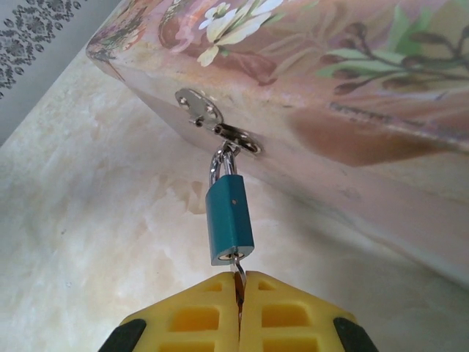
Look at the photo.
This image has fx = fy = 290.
physical length of the padlock located at 230,232 = 38 mm
